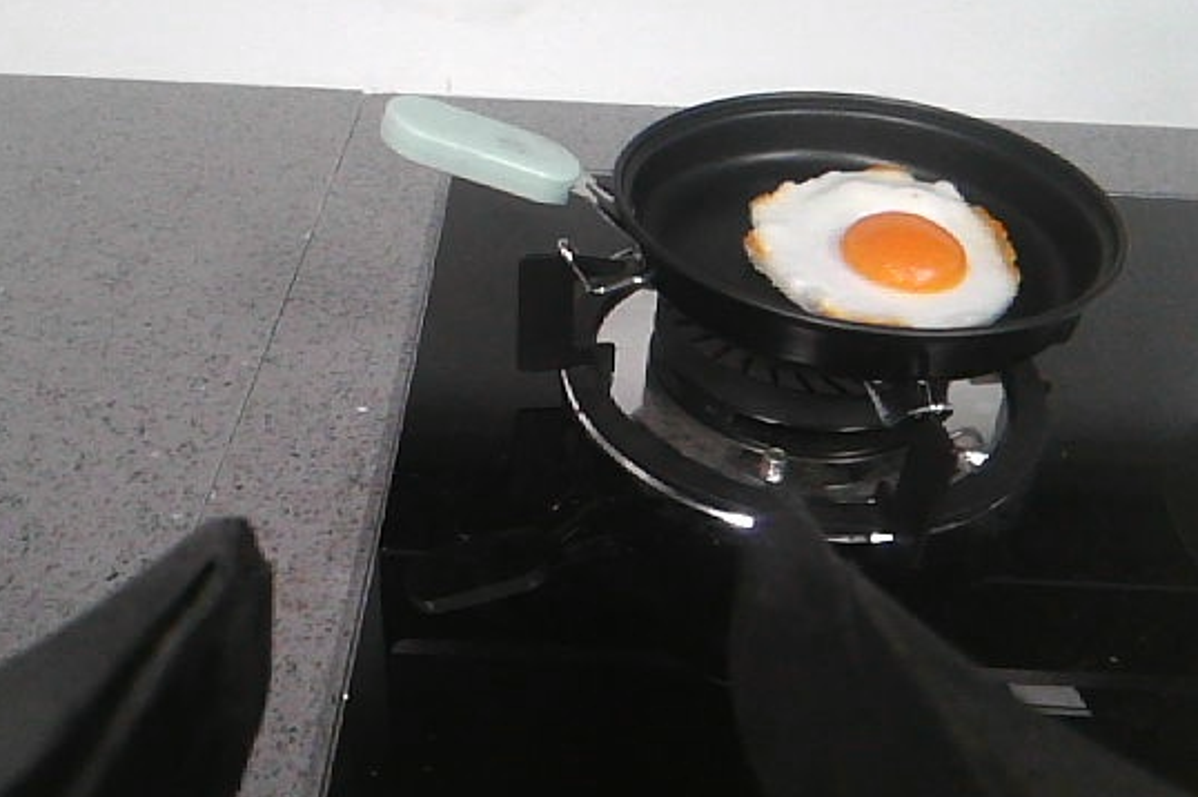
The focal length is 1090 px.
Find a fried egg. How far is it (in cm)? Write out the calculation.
Position in the image: (889, 248)
Endpoints: (747, 237), (1013, 254)
Span in pixels = sqrt((1013 - 747)^2 + (254 - 237)^2) = 267 px
Real span ≈ 8.8 cm
Depth = focal length * real span / span in pixels = 1090 * 8.8 / 267 = 35.9 cm
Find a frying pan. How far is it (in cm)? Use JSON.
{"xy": [691, 172], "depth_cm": 42.1}
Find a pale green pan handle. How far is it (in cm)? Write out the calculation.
Position in the image: (473, 148)
Endpoints: (383, 116), (577, 181)
Span in pixels = sqrt((577 - 383)^2 + (181 - 116)^2) = 205 px
Real span ≈ 6.5 cm
Depth = focal length * real span / span in pixels = 1090 * 6.5 / 205 = 34.6 cm
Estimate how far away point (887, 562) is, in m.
0.35
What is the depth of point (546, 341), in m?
0.39
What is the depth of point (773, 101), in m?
0.43
